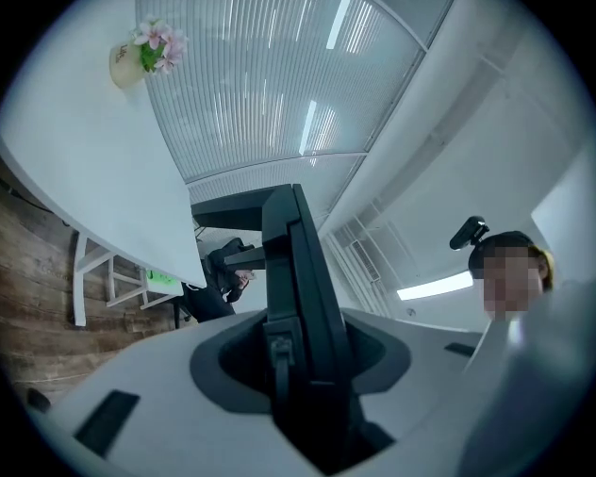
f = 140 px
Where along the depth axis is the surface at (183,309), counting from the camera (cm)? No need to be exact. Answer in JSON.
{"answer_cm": 119}
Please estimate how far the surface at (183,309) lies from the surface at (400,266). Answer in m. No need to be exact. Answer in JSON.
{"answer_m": 3.26}
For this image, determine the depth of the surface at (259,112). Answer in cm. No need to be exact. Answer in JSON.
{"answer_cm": 56}
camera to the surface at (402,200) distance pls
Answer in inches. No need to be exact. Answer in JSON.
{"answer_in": 75}
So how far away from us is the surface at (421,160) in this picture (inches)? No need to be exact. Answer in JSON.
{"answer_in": 60}
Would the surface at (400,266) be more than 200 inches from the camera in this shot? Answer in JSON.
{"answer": false}
